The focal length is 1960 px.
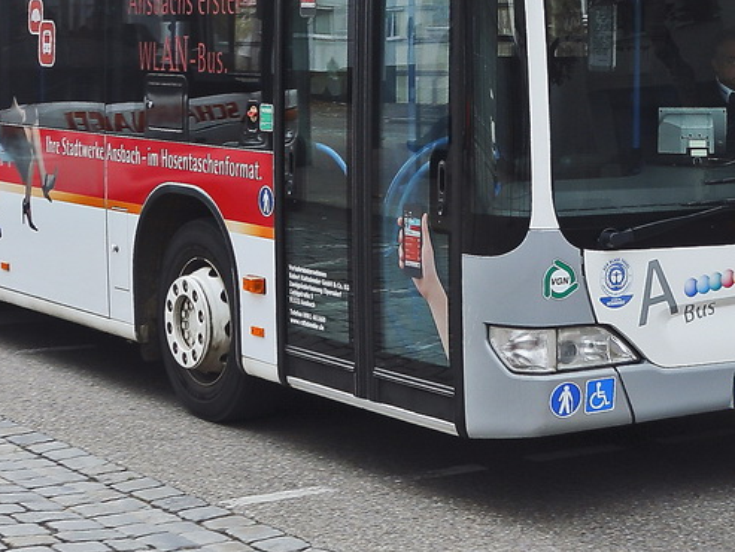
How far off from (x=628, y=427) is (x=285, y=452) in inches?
62.8

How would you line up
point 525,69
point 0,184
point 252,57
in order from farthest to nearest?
point 0,184 > point 252,57 > point 525,69

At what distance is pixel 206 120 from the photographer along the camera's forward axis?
8.51m

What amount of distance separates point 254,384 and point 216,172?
3.01ft

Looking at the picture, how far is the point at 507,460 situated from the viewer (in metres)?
7.98

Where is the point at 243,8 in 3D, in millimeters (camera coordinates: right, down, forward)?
(-518, -1117, 8169)

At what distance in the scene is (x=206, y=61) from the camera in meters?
8.47

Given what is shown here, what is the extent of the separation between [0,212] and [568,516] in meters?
4.67

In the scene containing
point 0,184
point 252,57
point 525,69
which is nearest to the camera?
point 525,69

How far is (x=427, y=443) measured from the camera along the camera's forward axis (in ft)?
27.4

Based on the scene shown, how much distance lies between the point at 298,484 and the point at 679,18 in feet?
7.41

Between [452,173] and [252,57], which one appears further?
[252,57]

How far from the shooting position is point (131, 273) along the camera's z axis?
30.5 feet

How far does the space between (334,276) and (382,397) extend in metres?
0.54

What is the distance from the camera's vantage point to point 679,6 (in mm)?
6980

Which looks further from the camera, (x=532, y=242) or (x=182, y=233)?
(x=182, y=233)

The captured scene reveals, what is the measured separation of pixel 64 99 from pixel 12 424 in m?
1.92

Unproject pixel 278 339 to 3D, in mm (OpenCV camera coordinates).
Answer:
(-364, 256, 8072)

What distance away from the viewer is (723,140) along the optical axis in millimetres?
7116

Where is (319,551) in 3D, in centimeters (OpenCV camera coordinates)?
(-15, 89, 650)

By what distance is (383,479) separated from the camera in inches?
301

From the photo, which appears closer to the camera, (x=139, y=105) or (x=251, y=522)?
(x=251, y=522)

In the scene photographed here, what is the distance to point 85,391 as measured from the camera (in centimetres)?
957
